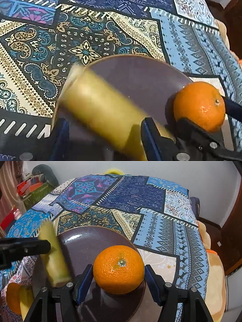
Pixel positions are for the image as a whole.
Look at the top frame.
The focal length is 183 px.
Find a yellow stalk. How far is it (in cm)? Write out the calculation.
Location: (102, 113)
Opposite edges: (97, 135), (126, 97)
Size in the image = √((126 - 97)² + (135 - 97)²) = 48 px
Physical size ≈ 3.8 cm
Depth = focal length × physical size / size in the image = 183 × 3.8 / 48 = 14.5 cm
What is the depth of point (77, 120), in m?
0.149
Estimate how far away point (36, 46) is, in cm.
19.9
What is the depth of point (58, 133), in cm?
9.2
